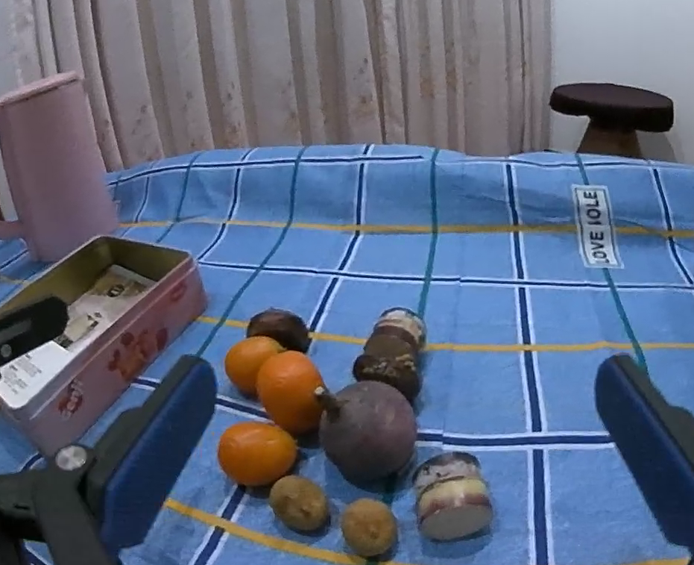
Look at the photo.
[request] Would you say the open pink tin lies more than 10 centimeters from where the camera is?
[reply] Yes.
[request] what is distance of the surface at (216, 157) to the camera
Roughly is fine.
[reply] 55 centimeters.
[request] Which of the surface at (53, 342) and the surface at (197, 395) is at the front, depth-wise?
[reply] The surface at (197, 395).
[request] Find the real distance, not the image one, between the surface at (101, 404) and the big purple round fruit at (369, 433). Roughly is fine.
[reply] 20 centimeters.
[request] What's the difference between how far the surface at (565, 66) is and how far the blue checked cloth at (492, 302) is from the camera? Roughly is fine.
[reply] 182 centimeters.
